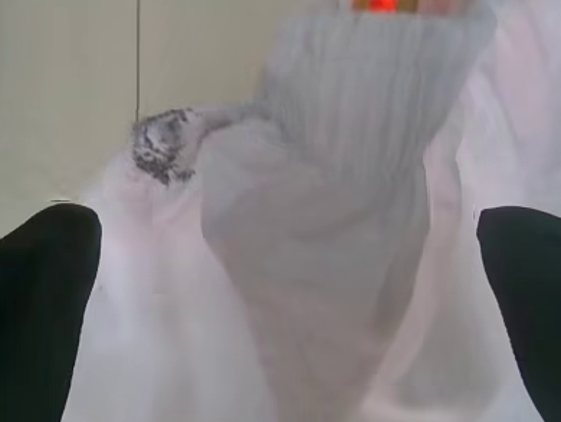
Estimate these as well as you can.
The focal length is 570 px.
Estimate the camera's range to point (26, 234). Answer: Approx. 8.0 centimetres
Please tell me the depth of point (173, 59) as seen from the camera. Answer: Approx. 32.6 centimetres
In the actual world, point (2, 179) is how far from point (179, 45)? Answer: Approx. 14.5 centimetres
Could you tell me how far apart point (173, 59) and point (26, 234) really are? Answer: Approx. 26.4 centimetres
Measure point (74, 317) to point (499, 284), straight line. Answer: Approx. 7.0 centimetres
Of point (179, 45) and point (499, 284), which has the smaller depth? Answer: Point (499, 284)
